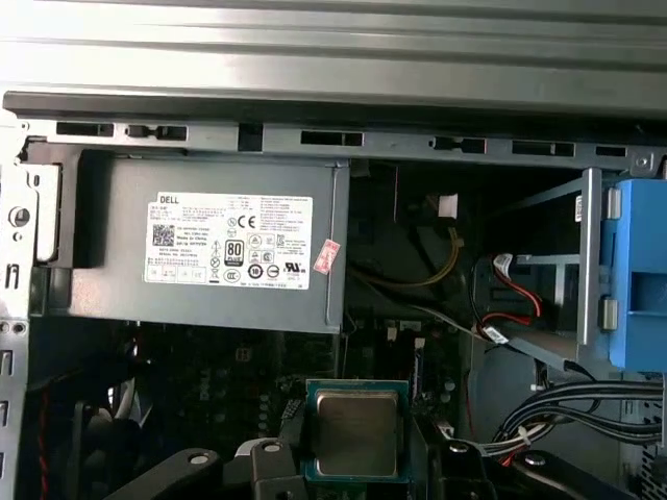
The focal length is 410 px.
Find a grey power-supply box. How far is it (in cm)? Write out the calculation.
Location: (216, 242)
Opposite edges: (84, 232), (344, 247)
Apparent span = √((344 − 84)² + (247 − 232)²) = 260 px
Physical span ≈ 12.2 cm
Depth = focal length × physical span / apparent span = 410 × 12.2 / 260 = 19.2 cm
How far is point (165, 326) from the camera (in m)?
0.311
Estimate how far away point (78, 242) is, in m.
0.188
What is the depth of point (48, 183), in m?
0.182
